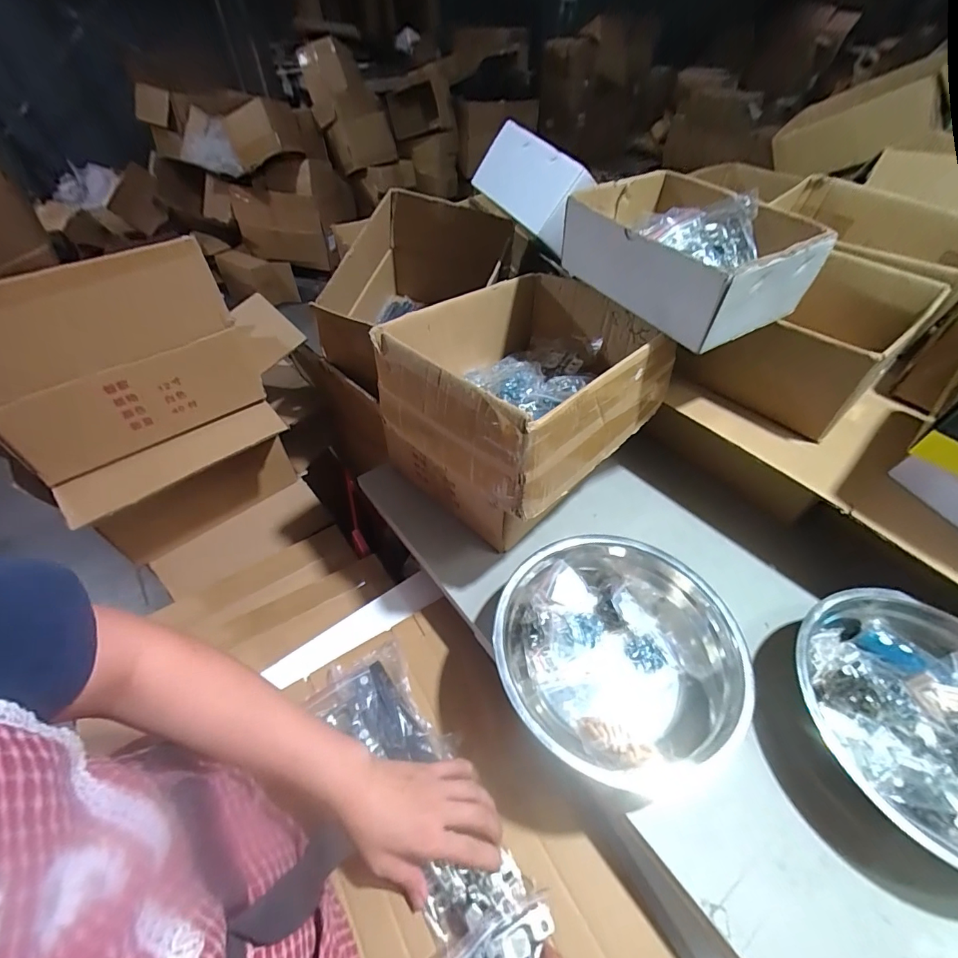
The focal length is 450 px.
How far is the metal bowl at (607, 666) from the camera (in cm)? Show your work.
Opposite edges: (628, 539), (628, 794)
True span ≈ 27.6 cm
Span in the image = 794 - 539 = 255 px
Distance from the camera = focal length · true span / span in the image = 450 · 27.6 / 255 = 48.7 cm
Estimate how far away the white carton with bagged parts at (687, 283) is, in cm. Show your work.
Opposite edges: (566, 209), (805, 295)
True span ≈ 30.7 cm
Span in the image = √((805 - 566)² + (295 - 209)²) = 254 px
Distance from the camera = focal length · true span / span in the image = 450 · 30.7 / 254 = 54.4 cm
